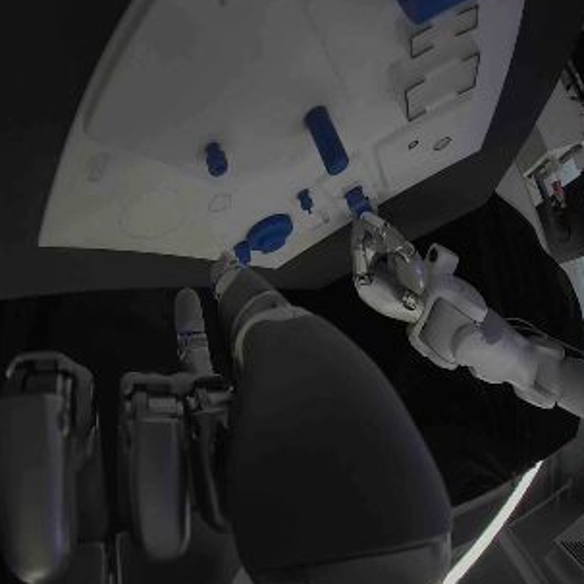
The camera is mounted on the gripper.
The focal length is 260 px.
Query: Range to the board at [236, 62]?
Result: It's roughly 11.3 cm from the lens.
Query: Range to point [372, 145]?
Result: It's roughly 25.4 cm from the lens.
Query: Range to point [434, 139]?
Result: It's roughly 26.3 cm from the lens.
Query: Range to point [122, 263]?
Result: It's roughly 24.2 cm from the lens.
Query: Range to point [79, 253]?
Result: It's roughly 19.0 cm from the lens.
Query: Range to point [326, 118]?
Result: It's roughly 16.4 cm from the lens.
